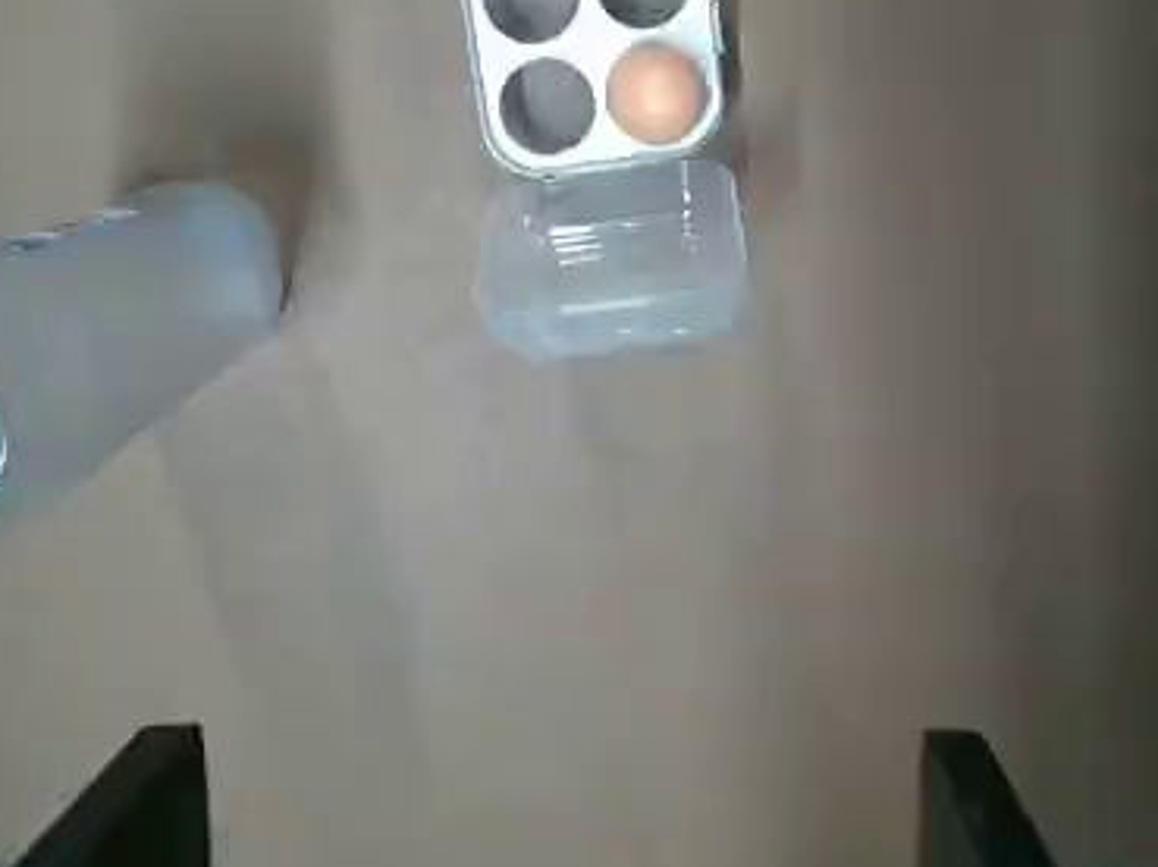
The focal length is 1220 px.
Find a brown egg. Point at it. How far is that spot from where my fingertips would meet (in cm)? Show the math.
Where the fingertips would meet: pixel (571, 749), depth ≈ 15.6 cm
Brown egg: pixel (654, 98), depth ≈ 48.4 cm
Forward = object depth - fingertip depth = 48.4 - 15.6 = 32.8 cm
Right of the fingertips ≈ 1.5 cm
Down from the fingertips ≈ -15.2 cm
Distance = √(forward² + right² + down²) = √(32.8² + 1.5² + (-15.2)²) = 36.2 cm
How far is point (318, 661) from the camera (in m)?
0.611
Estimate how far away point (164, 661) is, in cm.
61.3
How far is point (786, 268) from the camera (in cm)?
55.6
